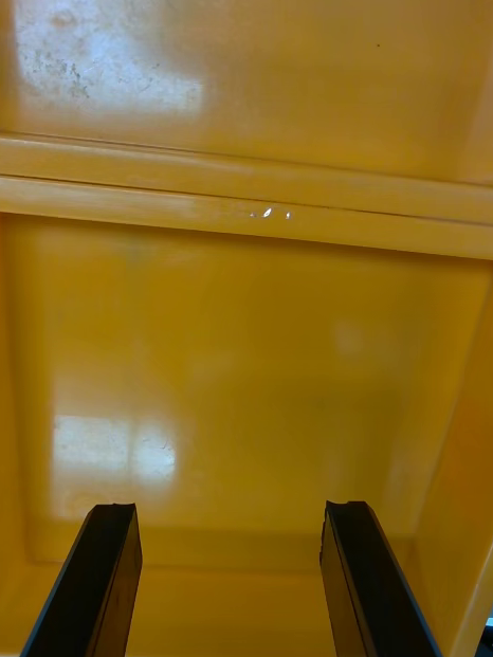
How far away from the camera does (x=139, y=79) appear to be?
21.4 centimetres

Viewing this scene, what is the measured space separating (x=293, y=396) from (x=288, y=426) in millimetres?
24

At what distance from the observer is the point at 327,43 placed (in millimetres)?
215

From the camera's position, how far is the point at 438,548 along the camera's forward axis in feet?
0.994

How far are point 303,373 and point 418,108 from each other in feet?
0.557

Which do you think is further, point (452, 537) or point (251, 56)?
point (452, 537)

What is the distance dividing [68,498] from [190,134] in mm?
263

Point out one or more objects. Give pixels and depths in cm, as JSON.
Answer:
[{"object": "yellow bin", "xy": [245, 362], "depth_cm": 27.2}]

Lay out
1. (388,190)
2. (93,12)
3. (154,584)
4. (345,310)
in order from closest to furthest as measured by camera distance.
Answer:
(388,190) → (93,12) → (345,310) → (154,584)

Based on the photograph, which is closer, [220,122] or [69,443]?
[220,122]

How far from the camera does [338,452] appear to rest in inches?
11.84

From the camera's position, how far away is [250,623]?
0.298m

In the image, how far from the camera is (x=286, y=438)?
0.294m

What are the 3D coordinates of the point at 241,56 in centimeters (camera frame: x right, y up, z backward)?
(-0.2, 14.3, -21.4)

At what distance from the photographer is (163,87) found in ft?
0.710

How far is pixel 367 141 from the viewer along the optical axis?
232 millimetres

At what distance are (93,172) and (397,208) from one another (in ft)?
0.429

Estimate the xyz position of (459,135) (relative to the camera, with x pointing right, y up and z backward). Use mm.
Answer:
(121, 109, -235)
